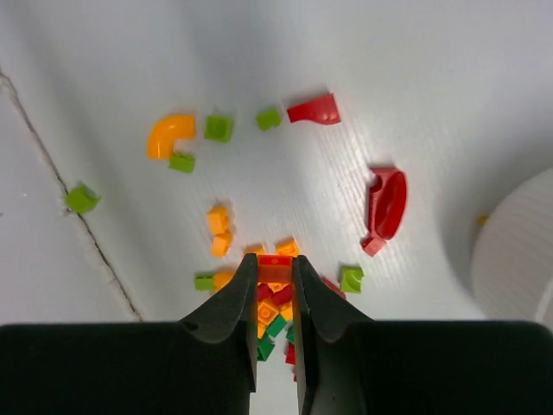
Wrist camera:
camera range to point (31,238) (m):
0.266
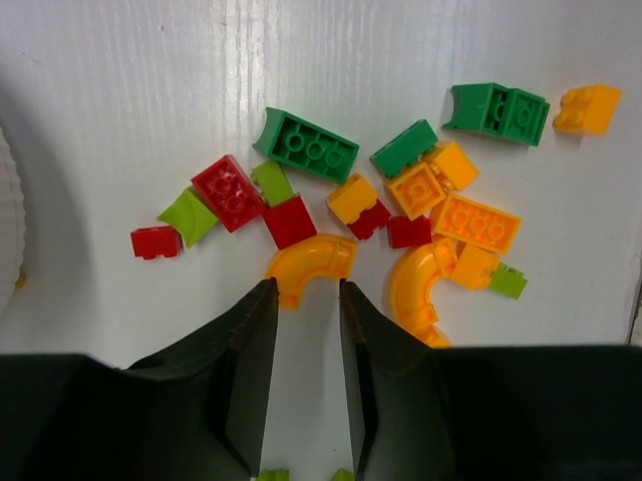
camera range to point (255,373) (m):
0.097
